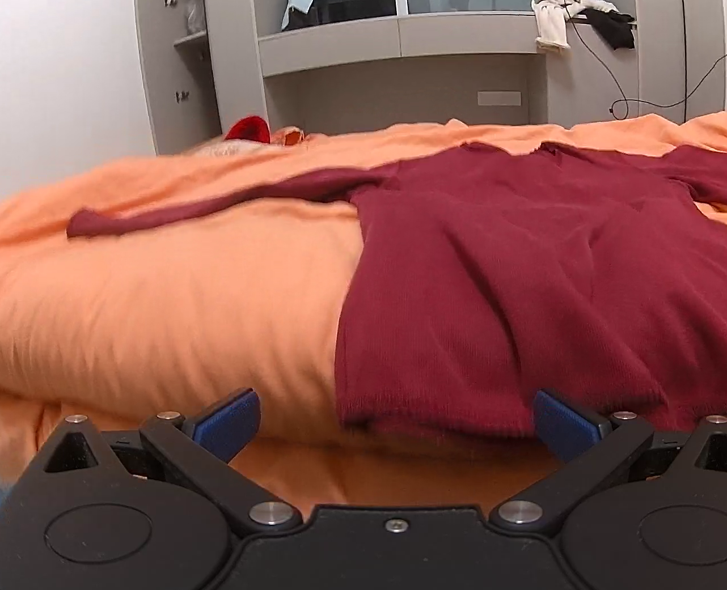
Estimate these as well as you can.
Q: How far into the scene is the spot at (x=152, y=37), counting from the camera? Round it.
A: 168 cm.
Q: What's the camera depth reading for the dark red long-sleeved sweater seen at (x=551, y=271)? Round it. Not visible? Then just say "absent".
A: 21 cm.
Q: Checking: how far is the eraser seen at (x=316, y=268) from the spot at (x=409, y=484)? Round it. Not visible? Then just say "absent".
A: absent
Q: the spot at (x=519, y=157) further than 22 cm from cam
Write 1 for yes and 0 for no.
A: 1
